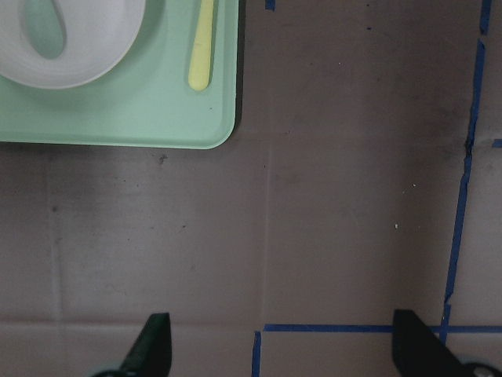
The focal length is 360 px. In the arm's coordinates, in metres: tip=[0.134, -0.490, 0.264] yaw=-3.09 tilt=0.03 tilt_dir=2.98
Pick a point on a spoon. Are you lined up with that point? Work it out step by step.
Spoon: pixel (44, 23)
Going straight down, the gripper lands at: (257, 214)
Error right in the picture ≈ -0.217 m
Error up in the picture ≈ 0.208 m
Picture right, in the arm's axes = (cos(yaw), sin(yaw)) = (cos(-3.09), sin(-3.09)) = (-0.999, -0.052)
Picture up, in the arm's axes = (-sin(yaw), cos(yaw)) = (0.052, -0.999)
Move = error right × picture right + error up × picture up = -0.217 × (-0.999, -0.052) + 0.208 × (0.052, -0.999) = (0.228, -0.197) m
Target = tip + move = (0.134, -0.490) + (0.228, -0.197) = (0.362, -0.687) m
Distance to move = √(0.228² + (-0.197)²) = 0.301 m
Lined up (within 0.02 m)? 0.301 ≥ 0.02, so no
